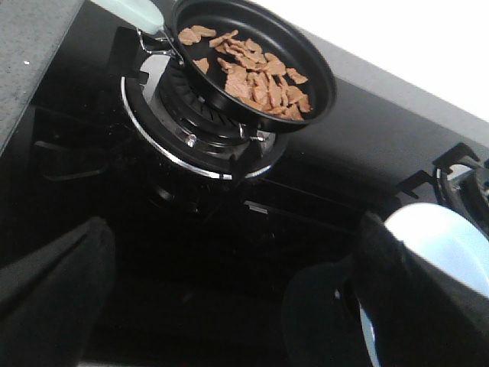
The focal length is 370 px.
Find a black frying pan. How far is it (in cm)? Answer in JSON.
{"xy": [223, 15], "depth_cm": 37.3}
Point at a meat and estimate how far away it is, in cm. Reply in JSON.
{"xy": [187, 36], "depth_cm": 32.9}
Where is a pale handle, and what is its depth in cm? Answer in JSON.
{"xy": [150, 17], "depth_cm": 20.8}
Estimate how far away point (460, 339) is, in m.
0.068
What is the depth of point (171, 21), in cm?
29.8
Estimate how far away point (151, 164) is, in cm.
31.5
